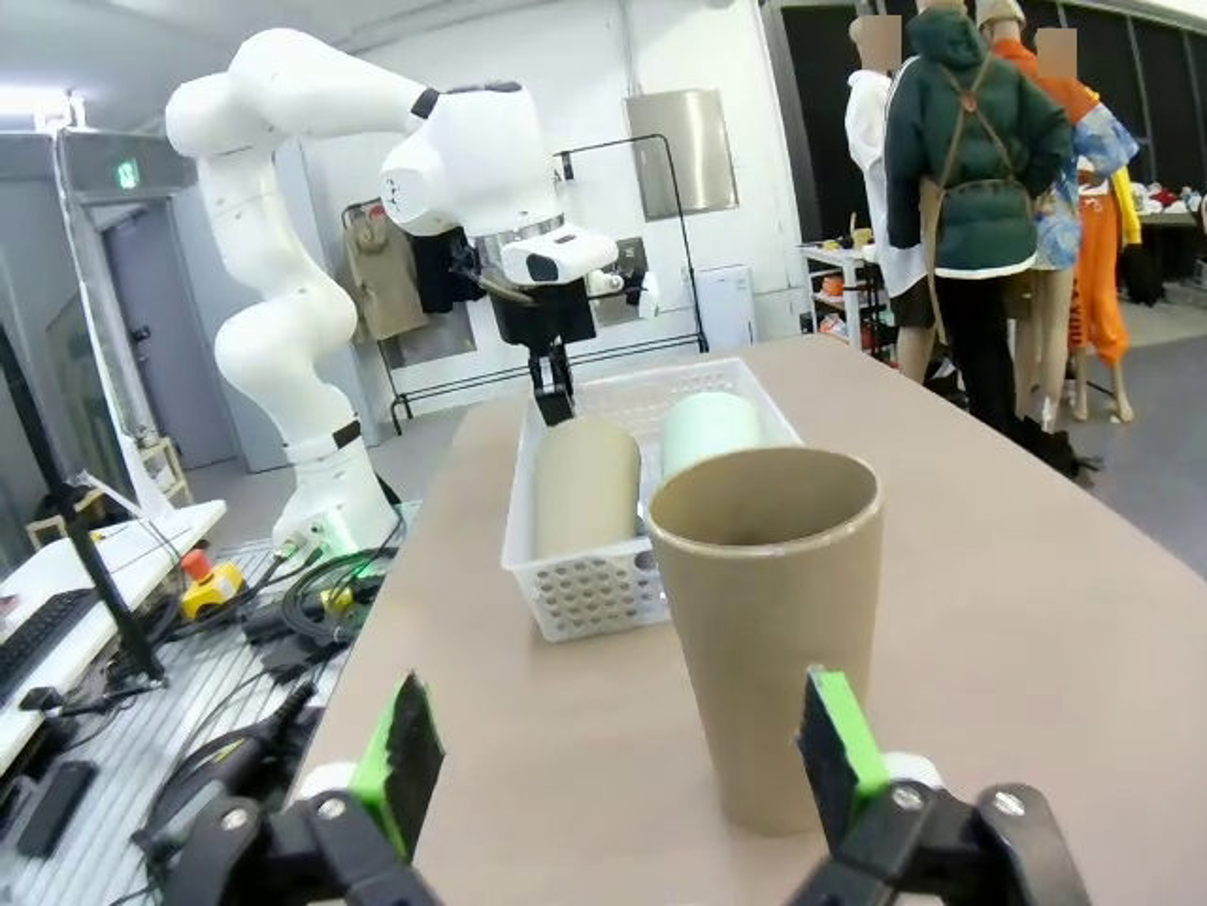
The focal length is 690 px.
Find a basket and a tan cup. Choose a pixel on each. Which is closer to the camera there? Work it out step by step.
Basket: pixel (606, 589), depth ≈ 42.4 cm
Tan cup: pixel (740, 508), depth ≈ 26.9 cm
Depths: 26.9 < 42.4
Closer: tan cup
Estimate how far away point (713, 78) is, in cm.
363.8
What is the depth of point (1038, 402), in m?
2.127
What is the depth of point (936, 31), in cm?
139.7
